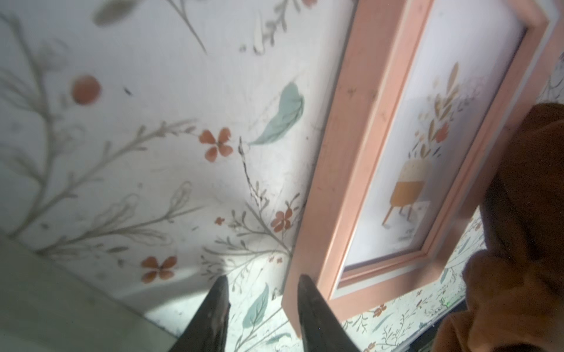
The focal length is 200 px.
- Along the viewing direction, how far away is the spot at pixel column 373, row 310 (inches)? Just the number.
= 7.6
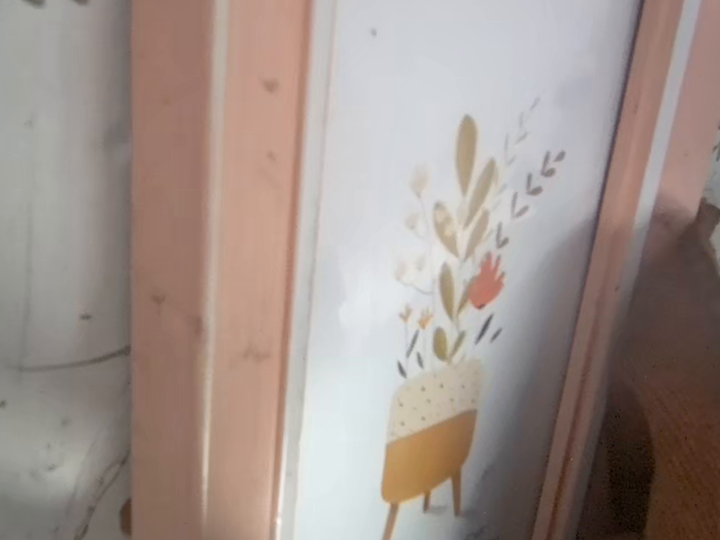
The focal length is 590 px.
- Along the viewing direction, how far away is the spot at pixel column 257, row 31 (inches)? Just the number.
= 2.9
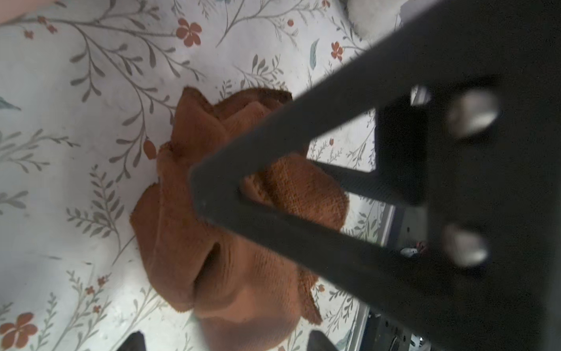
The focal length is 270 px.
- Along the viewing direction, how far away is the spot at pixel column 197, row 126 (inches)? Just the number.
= 5.1
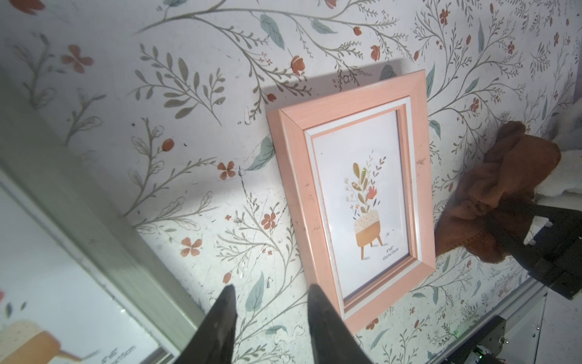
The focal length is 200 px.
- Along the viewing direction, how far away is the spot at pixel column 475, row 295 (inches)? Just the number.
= 12.6
